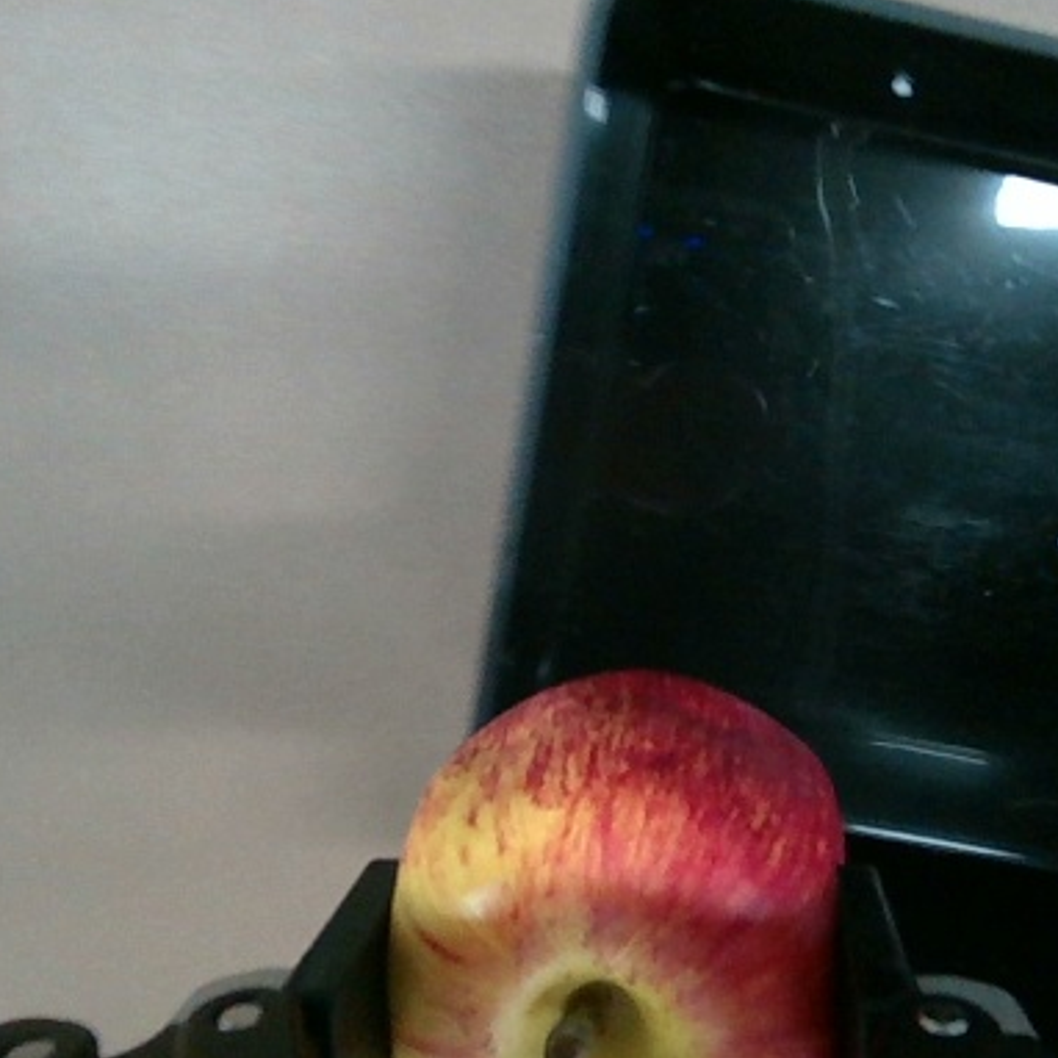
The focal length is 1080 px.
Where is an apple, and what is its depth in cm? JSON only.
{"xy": [613, 920], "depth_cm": 13.0}
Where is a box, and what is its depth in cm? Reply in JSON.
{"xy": [1045, 414], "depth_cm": 32.0}
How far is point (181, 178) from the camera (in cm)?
30.7
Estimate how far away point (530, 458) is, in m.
0.237
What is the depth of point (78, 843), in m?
0.370
